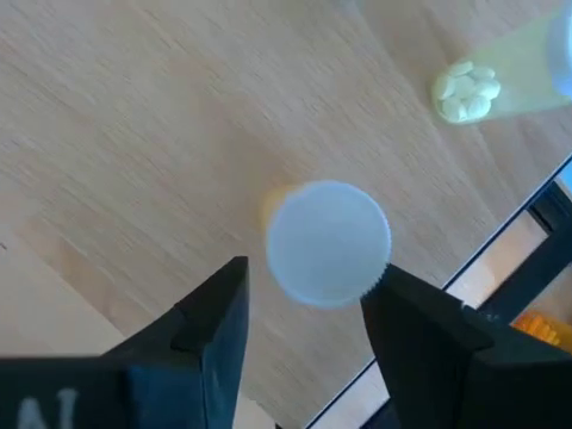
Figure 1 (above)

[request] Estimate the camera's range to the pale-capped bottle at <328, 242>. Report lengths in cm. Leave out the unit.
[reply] 7.7
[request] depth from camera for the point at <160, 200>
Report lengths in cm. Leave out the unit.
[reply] 12.8
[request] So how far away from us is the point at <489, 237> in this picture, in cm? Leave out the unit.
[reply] 14.8
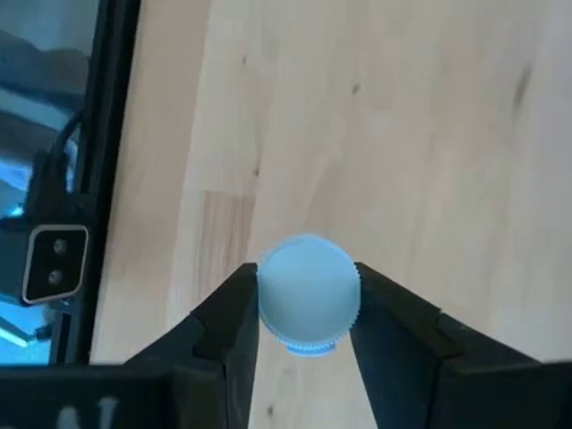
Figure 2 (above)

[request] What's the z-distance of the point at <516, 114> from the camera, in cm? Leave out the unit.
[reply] 21.8
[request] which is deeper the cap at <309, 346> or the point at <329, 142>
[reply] point at <329, 142>
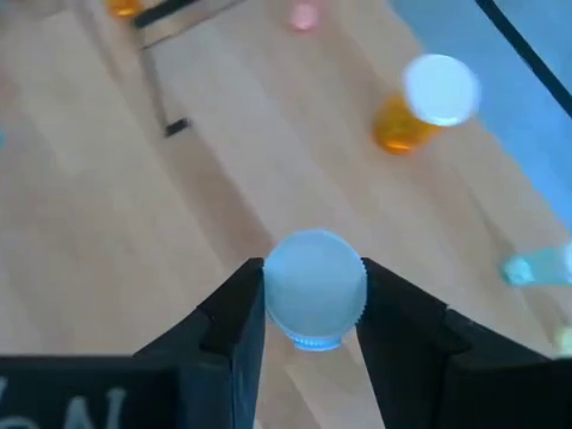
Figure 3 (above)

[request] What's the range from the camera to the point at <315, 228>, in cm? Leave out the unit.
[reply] 27.4
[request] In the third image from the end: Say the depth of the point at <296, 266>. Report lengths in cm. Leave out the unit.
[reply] 7.6
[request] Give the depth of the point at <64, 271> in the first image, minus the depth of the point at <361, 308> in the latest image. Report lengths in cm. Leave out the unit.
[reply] 17.5
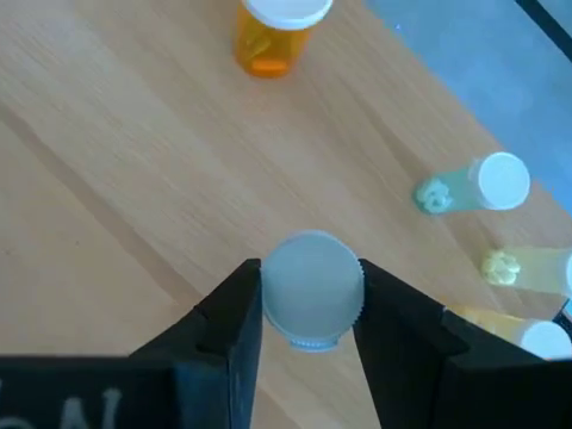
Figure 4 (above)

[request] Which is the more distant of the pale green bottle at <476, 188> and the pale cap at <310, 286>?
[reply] pale green bottle
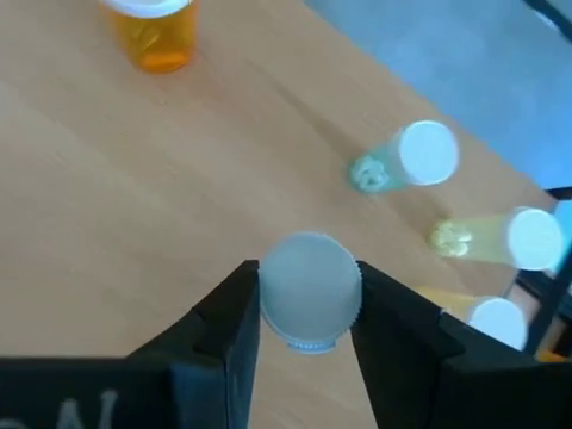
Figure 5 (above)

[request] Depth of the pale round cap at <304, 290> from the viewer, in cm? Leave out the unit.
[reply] 9.7
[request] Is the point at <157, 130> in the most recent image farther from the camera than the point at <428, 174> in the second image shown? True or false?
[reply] False
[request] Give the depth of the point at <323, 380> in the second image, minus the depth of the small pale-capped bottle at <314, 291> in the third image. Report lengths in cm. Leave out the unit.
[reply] 13.6
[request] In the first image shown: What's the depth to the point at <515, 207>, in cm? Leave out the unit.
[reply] 14.8
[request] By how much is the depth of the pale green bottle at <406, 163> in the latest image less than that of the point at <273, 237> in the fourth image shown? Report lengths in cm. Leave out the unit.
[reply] 5.7
